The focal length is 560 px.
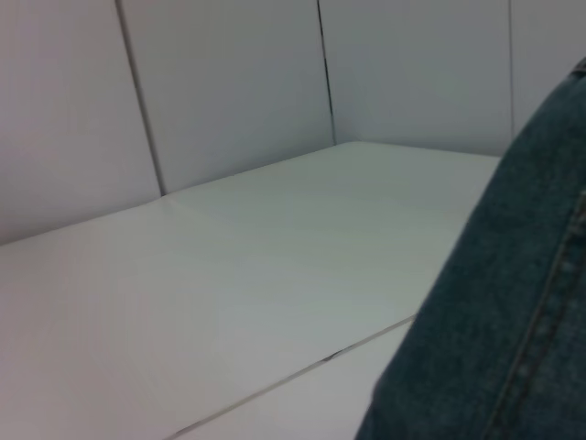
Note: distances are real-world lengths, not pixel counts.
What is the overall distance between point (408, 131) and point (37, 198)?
60.3 cm

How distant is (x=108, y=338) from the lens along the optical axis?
18.59 inches

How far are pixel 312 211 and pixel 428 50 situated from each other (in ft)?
1.198

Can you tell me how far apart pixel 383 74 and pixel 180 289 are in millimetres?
598

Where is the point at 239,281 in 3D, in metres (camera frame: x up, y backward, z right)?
(-0.057, -0.536, -0.046)

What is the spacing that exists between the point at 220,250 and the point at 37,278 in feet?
0.702

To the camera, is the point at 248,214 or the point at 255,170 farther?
the point at 255,170

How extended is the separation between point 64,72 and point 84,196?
0.180 m

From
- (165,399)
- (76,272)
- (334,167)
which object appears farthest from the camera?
(334,167)

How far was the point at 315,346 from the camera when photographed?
1.330 feet

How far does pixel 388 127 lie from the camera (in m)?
0.998

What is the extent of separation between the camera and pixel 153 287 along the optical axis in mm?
560

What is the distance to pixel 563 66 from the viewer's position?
720mm

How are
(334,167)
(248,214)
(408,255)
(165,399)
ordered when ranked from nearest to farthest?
(165,399) < (408,255) < (248,214) < (334,167)

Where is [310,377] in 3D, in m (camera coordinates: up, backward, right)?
(-0.102, -0.371, 0.016)

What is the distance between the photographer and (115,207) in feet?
2.863

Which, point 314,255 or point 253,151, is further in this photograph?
point 253,151

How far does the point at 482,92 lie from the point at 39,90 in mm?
634

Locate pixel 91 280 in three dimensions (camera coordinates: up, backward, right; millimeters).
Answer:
(-63, -609, -212)

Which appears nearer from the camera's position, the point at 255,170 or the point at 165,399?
the point at 165,399

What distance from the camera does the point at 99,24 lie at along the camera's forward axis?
806mm

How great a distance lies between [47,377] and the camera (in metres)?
0.430

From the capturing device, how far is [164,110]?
887mm
